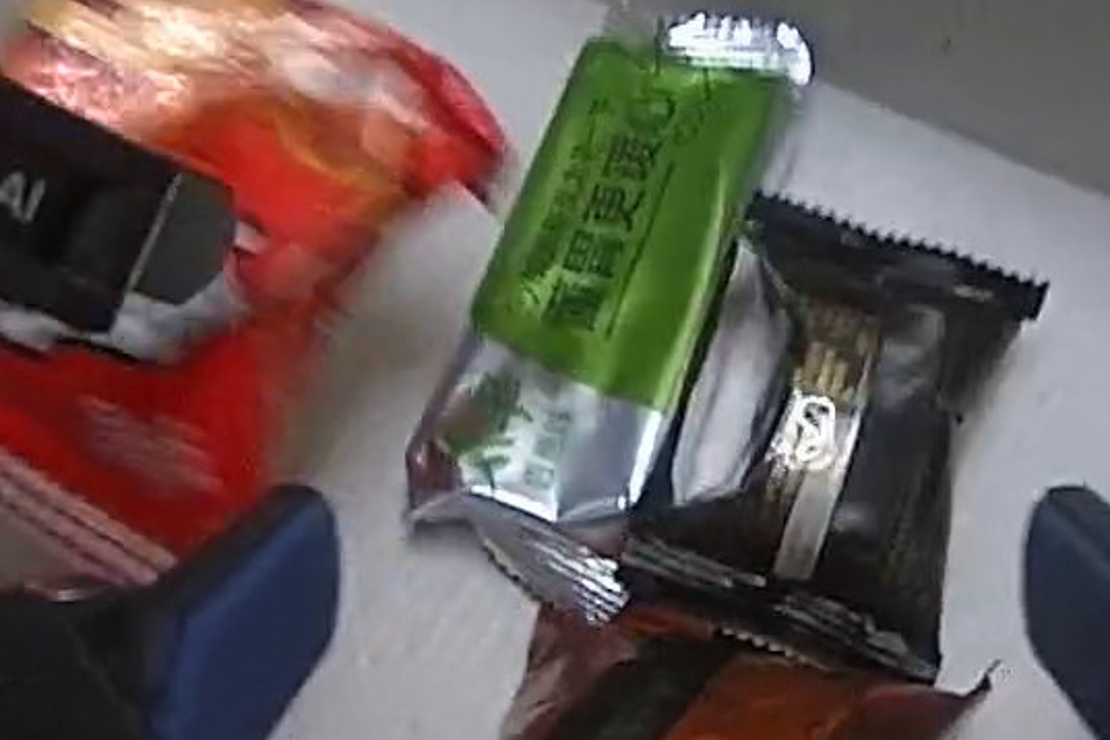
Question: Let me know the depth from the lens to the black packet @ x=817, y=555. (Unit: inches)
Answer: About 9.6 in.

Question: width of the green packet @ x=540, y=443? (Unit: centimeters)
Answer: Approximately 4.0 cm.

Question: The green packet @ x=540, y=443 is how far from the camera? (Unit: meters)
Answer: Roughly 0.253 m from the viewpoint.

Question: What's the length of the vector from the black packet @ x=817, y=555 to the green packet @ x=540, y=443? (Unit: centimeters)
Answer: ~4.9 cm

